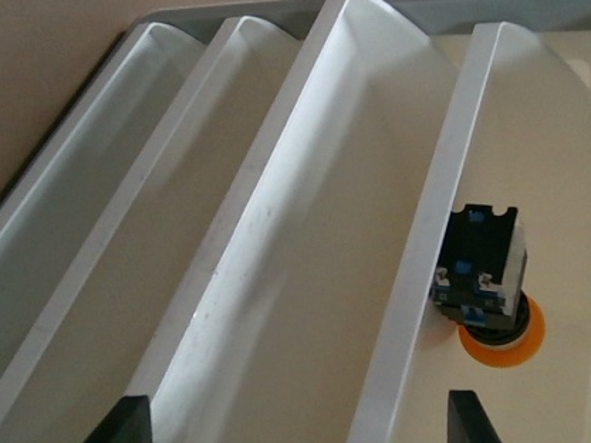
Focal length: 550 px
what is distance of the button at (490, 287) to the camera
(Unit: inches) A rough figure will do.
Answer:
That's 7 in.
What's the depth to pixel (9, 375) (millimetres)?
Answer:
It's about 216 mm away.
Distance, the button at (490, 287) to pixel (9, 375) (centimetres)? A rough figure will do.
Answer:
Around 18 cm.
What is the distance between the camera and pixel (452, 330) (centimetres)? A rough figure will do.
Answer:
It's 22 cm away.
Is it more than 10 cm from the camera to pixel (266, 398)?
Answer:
yep
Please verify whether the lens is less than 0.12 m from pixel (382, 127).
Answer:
nope
